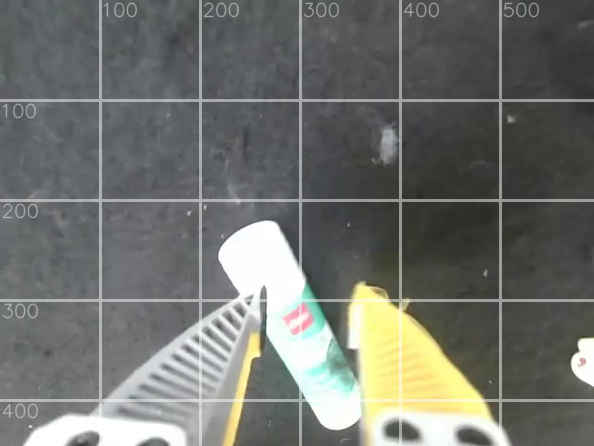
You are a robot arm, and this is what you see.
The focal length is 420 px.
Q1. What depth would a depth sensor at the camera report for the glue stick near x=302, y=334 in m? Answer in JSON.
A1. {"estimate_m": 0.155}

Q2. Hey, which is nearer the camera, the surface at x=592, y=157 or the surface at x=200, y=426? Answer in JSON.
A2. {"estimate": "surface at x=200, y=426"}

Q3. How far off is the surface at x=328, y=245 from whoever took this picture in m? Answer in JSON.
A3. {"estimate_m": 0.153}

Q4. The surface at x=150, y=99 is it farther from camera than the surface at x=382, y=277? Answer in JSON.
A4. {"estimate": false}

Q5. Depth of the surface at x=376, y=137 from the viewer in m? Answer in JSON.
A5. {"estimate_m": 0.134}

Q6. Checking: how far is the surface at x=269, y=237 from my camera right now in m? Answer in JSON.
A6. {"estimate_m": 0.143}

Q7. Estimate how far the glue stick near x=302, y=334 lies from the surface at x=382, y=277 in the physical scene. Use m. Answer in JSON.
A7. {"estimate_m": 0.037}

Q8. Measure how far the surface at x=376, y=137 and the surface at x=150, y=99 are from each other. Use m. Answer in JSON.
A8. {"estimate_m": 0.071}

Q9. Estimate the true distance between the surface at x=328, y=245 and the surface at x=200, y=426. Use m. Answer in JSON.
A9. {"estimate_m": 0.084}

